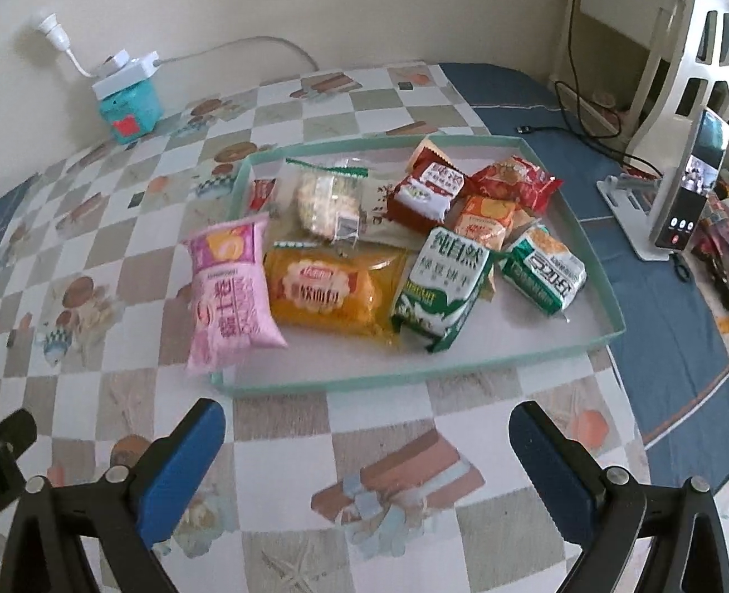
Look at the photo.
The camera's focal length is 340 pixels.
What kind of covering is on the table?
The table has a checkered cloth in white and grey-beige with seaside motifs such as a starfish.

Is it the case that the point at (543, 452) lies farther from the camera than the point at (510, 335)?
nope

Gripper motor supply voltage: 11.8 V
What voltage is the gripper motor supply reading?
The gripper motor supply reads 11.8 V.

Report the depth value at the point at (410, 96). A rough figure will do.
0.41 metres

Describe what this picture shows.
Two dark gripper fingers are in front of a shallow tray of colourful packaged snacks on a table, with a phone on a white stand at the right and a power adapter on a small blue box at the upper left.

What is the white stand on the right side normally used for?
It is used to hold a phone upright so its screen can be seen.

